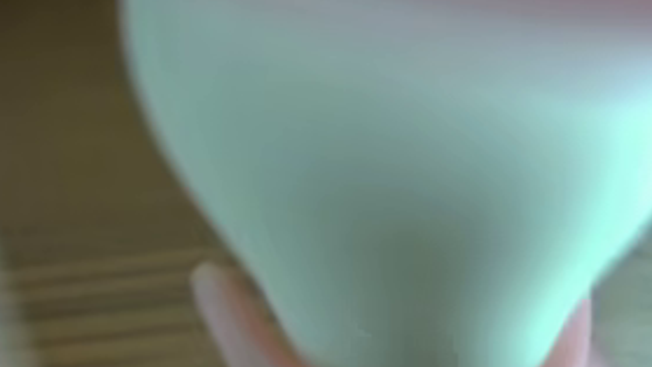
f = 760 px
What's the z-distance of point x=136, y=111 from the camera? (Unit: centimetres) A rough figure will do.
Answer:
The depth is 25 cm.
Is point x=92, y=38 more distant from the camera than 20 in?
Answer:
no
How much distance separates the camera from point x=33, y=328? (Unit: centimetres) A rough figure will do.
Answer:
The camera is 27 cm from point x=33, y=328.
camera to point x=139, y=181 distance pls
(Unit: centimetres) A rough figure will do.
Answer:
Its depth is about 25 cm.
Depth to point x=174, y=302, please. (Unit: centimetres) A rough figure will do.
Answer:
About 26 cm from the camera.
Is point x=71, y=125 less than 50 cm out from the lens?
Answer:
yes
